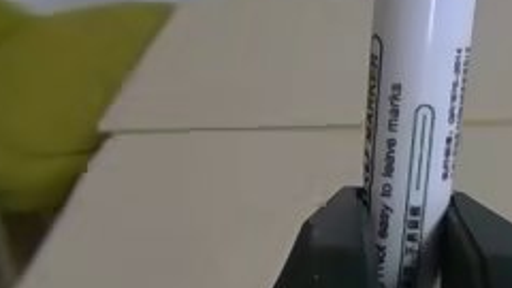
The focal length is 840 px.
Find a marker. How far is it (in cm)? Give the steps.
Pixel: (427, 67)
Opposite edges: (365, 201), (445, 210)
Span in pixels = √((445 - 365)² + (210 - 201)²) = 81 px
Real span ≈ 1.2 cm
Distance = focal length × real span / span in pixels = 840 × 1.2 / 81 = 12.4 cm
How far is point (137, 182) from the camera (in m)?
0.533
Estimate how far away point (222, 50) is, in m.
0.651
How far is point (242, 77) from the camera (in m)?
0.614
